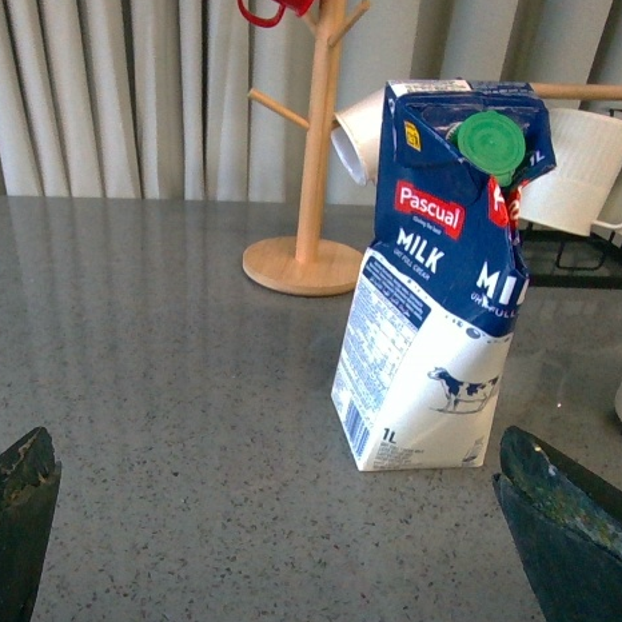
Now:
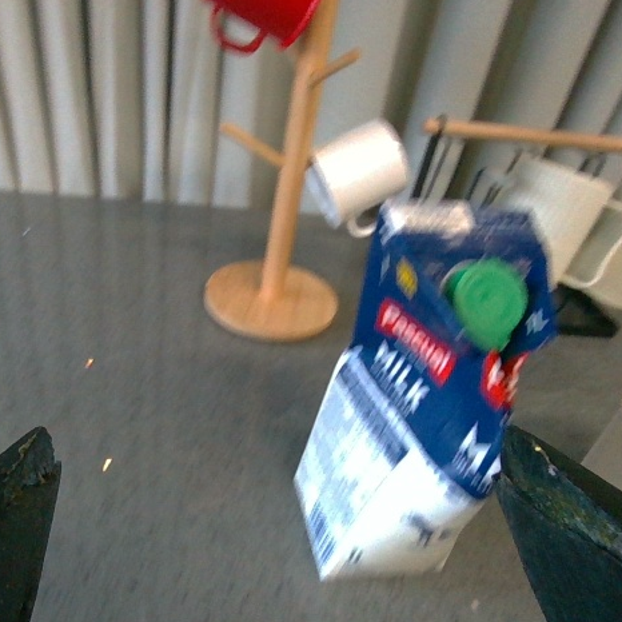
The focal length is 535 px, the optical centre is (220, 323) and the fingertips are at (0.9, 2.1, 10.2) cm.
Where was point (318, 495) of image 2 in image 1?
[352, 393]
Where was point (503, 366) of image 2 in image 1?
[508, 193]
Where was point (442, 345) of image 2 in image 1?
[452, 204]
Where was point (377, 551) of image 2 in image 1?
[409, 421]
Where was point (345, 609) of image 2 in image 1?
[383, 495]
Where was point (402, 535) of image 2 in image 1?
[431, 396]
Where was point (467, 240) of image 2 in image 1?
[468, 103]
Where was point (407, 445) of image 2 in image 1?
[429, 305]
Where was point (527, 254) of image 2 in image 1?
[526, 114]
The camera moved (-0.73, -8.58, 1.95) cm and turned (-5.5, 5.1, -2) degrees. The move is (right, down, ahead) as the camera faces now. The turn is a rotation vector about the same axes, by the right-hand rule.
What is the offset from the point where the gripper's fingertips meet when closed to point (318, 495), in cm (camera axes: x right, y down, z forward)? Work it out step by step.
Match in image 1: (352, 393)
Lens distortion: small
With the camera's turn undone = (352, 393) rotated by (5.5, -5.1, 2) degrees = (300, 344)
Shift in y = 344 - 495 = -151 px
Pixels from centre = 344 - 323 = 21 px
Depth = (focal length × move down - pixels from centre × move ahead) / shift = (535 × (-8.58) - 21 × 1.95) / (-151) = (-4590.3 - 40.95) / (-151) = -4631.25 / (-151) = 30.7 cm
Right of the camera = (x - centre x) × depth / focal length = (318 - 220) × 30.7 / 535 = 5.6 cm
Down from the camera = (y - centre y) × depth / focal length = (495 - 323) × 30.7 / 535 = 9.9 cm
Offset = (right, down, depth) - fingertips = (5.6, 9.9, 30.7) - (0.9, 2.1, 10.2) = (4.7, 7.8, 20.5) cm
Between the fingers? no
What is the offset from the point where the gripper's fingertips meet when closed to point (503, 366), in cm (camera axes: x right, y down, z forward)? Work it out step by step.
Match in image 1: (508, 193)
Lens distortion: small
With the camera's turn undone = (508, 193) rotated by (5.5, -5.1, 2) degrees = (461, 153)
Shift in y = 153 - 366 = -213 px
Pixels from centre = 153 - 323 = -170 px
Depth = (focal length × move down - pixels from centre × move ahead) / shift = (535 × (-8.58) - (-170) × 1.95) / (-213) = (-4590.3 - (-331.5)) / (-213) = -4258.8 / (-213) = 20.0 cm
Right of the camera = (x - centre x) × depth / focal length = (503 - 220) × 20.0 / 535 = 10.6 cm
Down from the camera = (y - centre y) × depth / focal length = (366 - 323) × 20.0 / 535 = 1.6 cm
Offset = (right, down, depth) - fingertips = (10.6, 1.6, 20.0) - (0.9, 2.1, 10.2) = (9.7, -0.5, 9.8) cm
Between the fingers? no
